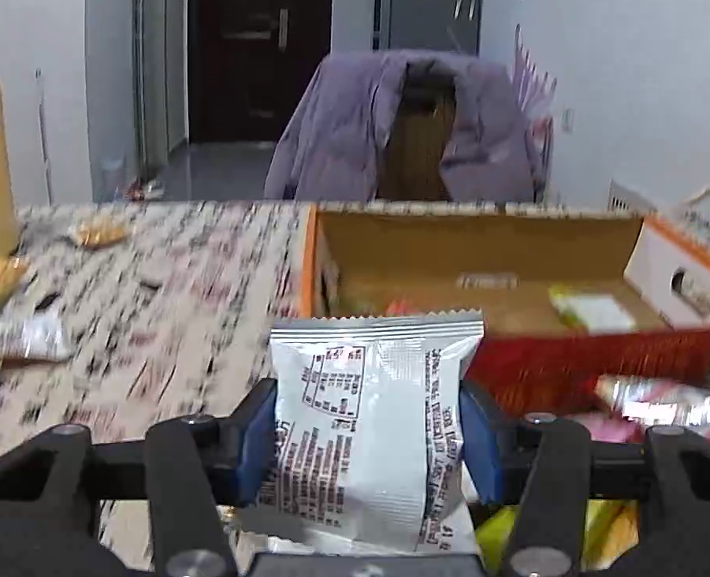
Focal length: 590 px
Is the table seen at 187,277 further back in the scene than the white packet seen at 368,418? Yes or no? yes
which is nearer, the surface at 41,86 or the surface at 180,128
Tell me briefly. That would be the surface at 41,86.
Relative to the surface at 694,233, how far back does the surface at 355,142 sit? Answer in centimetres. A rough figure will do. Tell me briefly. The surface at 355,142 is farther by 53cm.
